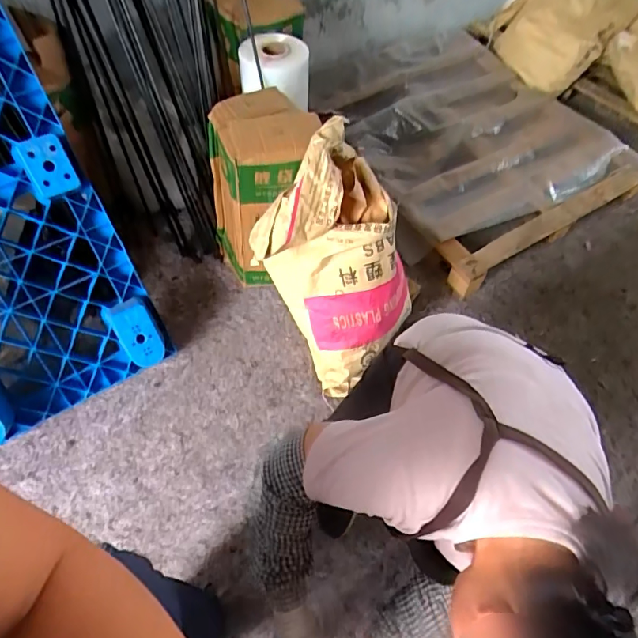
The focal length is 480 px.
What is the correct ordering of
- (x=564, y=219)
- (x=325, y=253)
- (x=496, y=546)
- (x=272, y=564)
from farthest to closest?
1. (x=564, y=219)
2. (x=325, y=253)
3. (x=272, y=564)
4. (x=496, y=546)

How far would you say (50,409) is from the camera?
4.233ft

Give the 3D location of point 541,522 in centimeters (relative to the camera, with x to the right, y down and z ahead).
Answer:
(27.9, 25.6, 60.5)

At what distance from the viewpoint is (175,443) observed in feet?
4.232

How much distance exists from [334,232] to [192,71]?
0.835 metres

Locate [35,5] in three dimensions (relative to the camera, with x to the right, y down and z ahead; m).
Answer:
(-0.697, -0.773, 1.196)

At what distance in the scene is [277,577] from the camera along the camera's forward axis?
77.3 cm

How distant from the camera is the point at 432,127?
67.46 inches

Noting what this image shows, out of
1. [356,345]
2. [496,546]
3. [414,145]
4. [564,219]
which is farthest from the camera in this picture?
[414,145]

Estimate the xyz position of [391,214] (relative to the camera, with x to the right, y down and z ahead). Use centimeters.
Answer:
(17.7, -25.4, 117.8)

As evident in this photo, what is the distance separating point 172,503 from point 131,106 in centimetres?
110.6

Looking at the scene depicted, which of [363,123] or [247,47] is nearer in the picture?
[247,47]

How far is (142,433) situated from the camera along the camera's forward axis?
4.282 feet

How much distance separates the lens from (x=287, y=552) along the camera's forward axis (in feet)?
2.557

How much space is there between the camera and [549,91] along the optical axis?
1877 mm

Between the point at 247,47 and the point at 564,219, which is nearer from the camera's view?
the point at 247,47

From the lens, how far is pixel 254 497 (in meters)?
1.218

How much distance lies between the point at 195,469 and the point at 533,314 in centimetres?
109.8

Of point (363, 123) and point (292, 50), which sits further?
point (363, 123)

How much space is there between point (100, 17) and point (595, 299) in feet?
5.276

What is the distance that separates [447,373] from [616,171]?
1.379 metres

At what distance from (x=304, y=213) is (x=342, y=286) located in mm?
233

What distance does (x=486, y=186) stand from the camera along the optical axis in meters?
1.604
